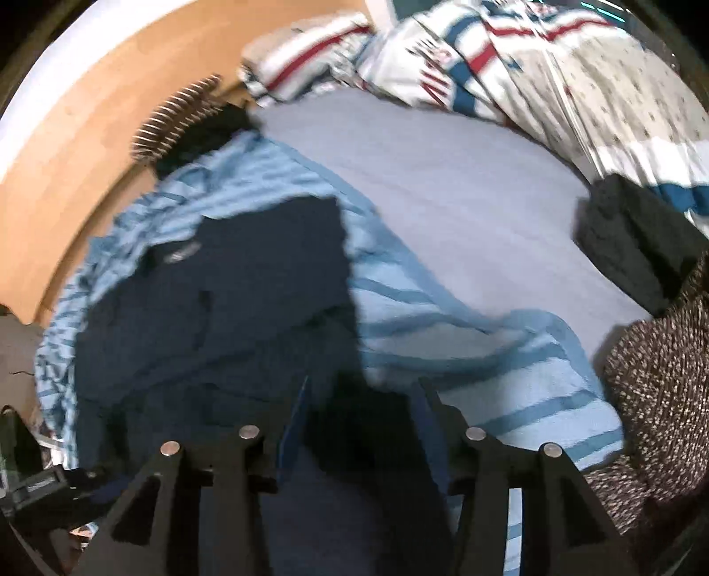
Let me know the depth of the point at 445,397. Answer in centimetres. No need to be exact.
Around 17cm.
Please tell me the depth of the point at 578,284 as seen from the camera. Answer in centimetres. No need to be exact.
18cm or so.
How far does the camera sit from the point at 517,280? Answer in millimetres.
The point at 517,280 sits about 203mm away.
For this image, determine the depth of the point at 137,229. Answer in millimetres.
Estimated at 396mm.
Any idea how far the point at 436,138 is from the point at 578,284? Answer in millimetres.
Close to 276mm.
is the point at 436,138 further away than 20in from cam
No
